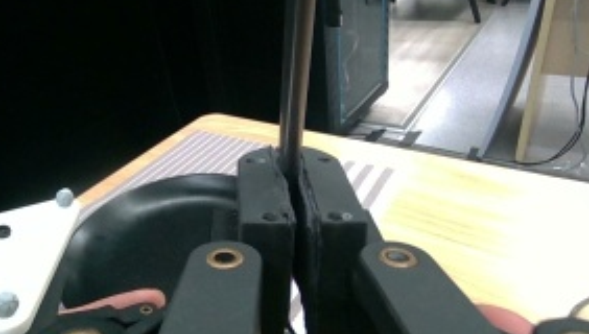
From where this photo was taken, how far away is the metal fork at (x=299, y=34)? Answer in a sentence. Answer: The picture puts the metal fork at (x=299, y=34) at a depth of 0.09m.
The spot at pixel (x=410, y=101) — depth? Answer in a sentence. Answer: The camera sees the spot at pixel (x=410, y=101) at a depth of 2.17m.
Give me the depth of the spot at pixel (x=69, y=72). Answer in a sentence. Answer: In camera coordinates, the spot at pixel (x=69, y=72) has a depth of 1.16m.
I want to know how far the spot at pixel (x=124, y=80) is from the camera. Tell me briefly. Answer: The depth of the spot at pixel (x=124, y=80) is 1.32m.
